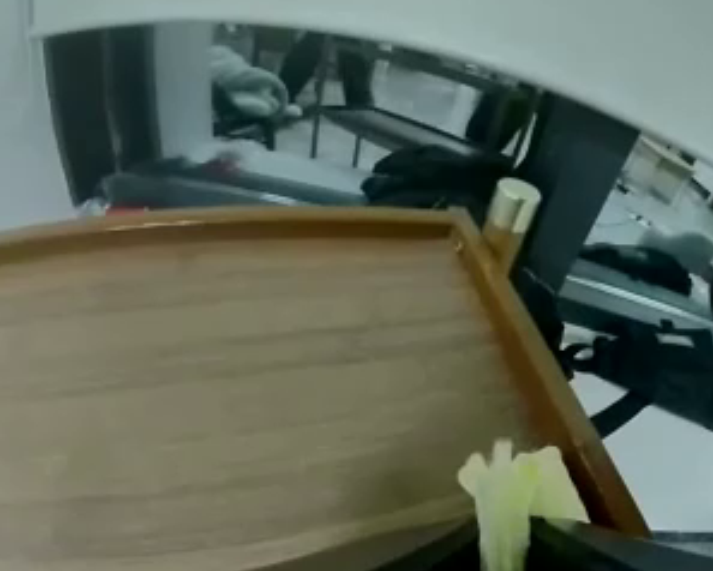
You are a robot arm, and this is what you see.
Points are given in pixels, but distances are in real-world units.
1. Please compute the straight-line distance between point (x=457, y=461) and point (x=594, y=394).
roughly 0.483 metres
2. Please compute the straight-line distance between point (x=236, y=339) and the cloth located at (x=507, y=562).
roughly 0.129 metres
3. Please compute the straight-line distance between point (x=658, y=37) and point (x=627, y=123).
roughly 0.100 metres
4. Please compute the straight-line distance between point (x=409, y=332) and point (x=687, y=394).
roughly 0.586 metres
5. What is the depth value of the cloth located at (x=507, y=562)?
roughly 0.075 metres
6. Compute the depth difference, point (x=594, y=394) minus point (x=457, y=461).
roughly 0.342 metres
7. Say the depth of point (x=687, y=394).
roughly 0.407 metres
